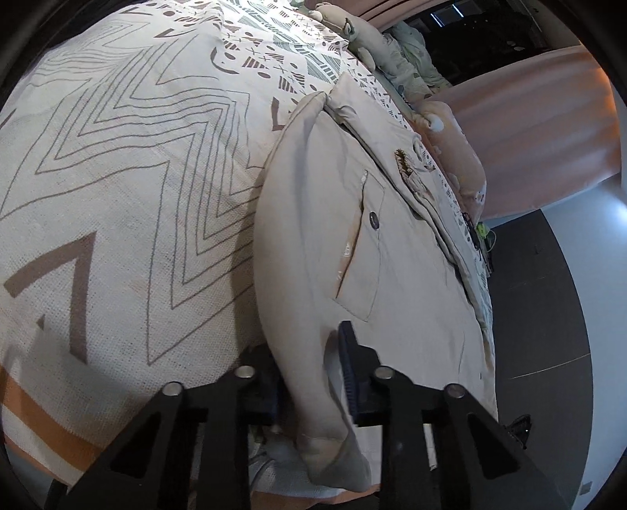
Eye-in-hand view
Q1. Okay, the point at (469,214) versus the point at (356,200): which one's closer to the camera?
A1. Should be the point at (356,200).

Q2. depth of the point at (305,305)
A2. I'd estimate 0.095 m.

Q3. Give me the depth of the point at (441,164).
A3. Somewhere near 0.901 m.

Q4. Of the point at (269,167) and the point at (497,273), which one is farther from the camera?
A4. That would be the point at (497,273).

